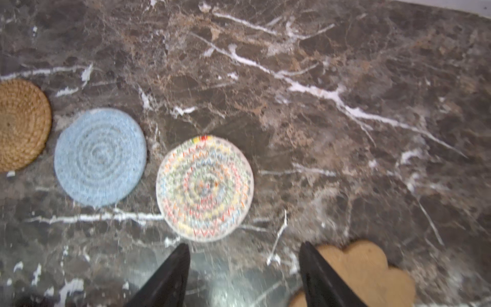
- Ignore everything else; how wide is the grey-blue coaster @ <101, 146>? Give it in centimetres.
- approx. 10.8 cm
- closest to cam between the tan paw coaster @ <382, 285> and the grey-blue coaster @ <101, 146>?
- the tan paw coaster
